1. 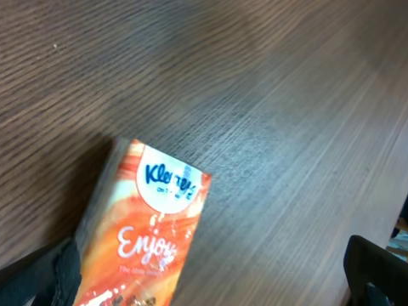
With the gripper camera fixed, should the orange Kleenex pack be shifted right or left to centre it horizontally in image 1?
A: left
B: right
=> B
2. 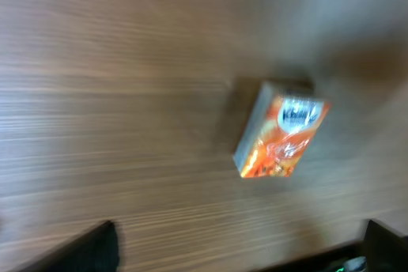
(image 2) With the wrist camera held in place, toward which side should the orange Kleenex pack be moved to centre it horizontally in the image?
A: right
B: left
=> B
